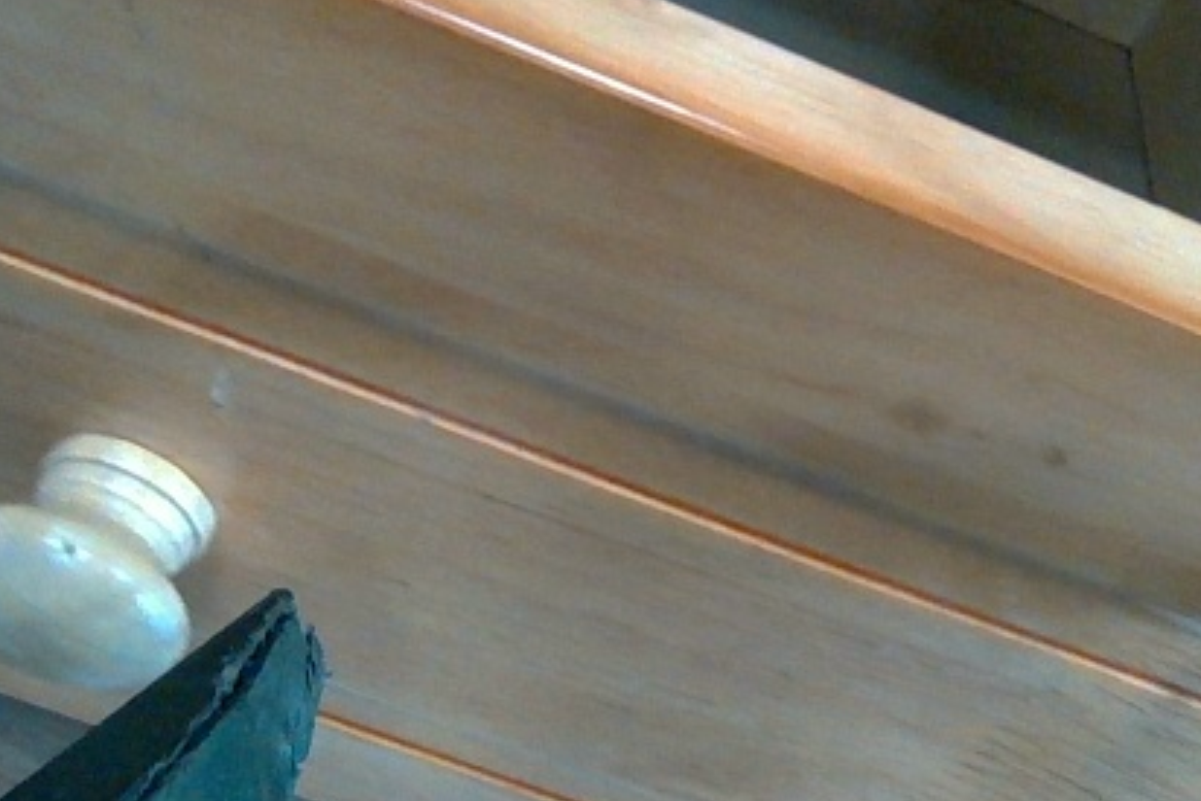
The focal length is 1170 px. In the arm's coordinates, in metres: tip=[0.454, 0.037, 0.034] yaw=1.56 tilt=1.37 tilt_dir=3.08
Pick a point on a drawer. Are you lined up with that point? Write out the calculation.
Drawer: at (756, 467)
Going straight down, the gripper lands at: (759, 620)
Error right in the picture ≈ -0.004 m
Error up in the picture ≈ 0.008 m
Picture right, in the arm's axes = (cos(yaw), sin(yaw)) = (cos(1.56), sin(1.56)) = (0.011, 1.000)
Picture up, in the arm's axes = (-sin(yaw), cos(yaw)) = (-1.000, 0.011)
Move = error right * picture right + error up * picture up = -0.004 * (0.011, 1.000) + 0.008 * (-1.000, 0.011) = (-0.008, -0.004) m
Target = tip + move = (0.454, 0.037) + (-0.008, -0.004) = (0.446, 0.033) m
Distance to move = sqrt((-0.008)^2 + (-0.004)^2) = 0.009 m
Lined up (within 0.02 m)? 0.009 < 0.02, so yes
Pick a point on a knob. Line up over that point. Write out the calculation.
Knob: at (74, 560)
Going straight down, the gripper lands at: (759, 620)
Error right in the picture ≈ -0.060 m
Error up in the picture ≈ 0.008 m
Picture right, in the arm's axes = (cos(yaw), sin(yaw)) = (cos(1.56), sin(1.56)) = (0.011, 1.000)
Picture up, in the arm's axes = (-sin(yaw), cos(yaw)) = (-1.000, 0.011)
Move = error right * picture right + error up * picture up = -0.060 * (0.011, 1.000) + 0.008 * (-1.000, 0.011) = (-0.009, -0.060) m
Target = tip + move = (0.454, 0.037) + (-0.009, -0.060) = (0.445, -0.023) m
Distance to move = sqrt((-0.009)^2 + (-0.060)^2) = 0.061 m
Lined up before the move (within 0.02 m)? 0.061 >= 0.02, so no
